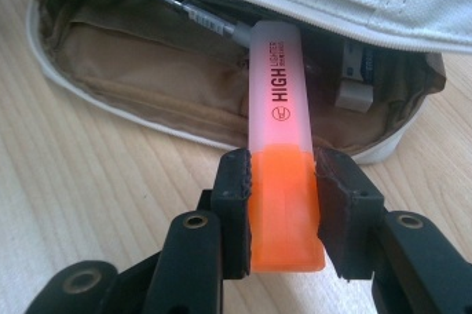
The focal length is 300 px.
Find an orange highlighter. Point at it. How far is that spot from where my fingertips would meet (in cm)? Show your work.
Where the fingertips would meet: pixel (280, 172), depth ≈ 11.2 cm
Orange highlighter: pixel (284, 214), depth ≈ 8.2 cm
Ahead = object depth - fingertip depth = 8.2 - 11.2 = -3.0 cm
Right of the fingertips ≈ -0.1 cm
Down from the fingertips ≈ 1.0 cm
Distance = √(ahead² + right² + down²) = √((-3.0)² + (-0.1)² + 1.0²) = 3.2 cm
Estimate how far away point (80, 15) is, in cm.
18.4
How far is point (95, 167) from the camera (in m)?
0.15
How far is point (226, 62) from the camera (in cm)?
17.3
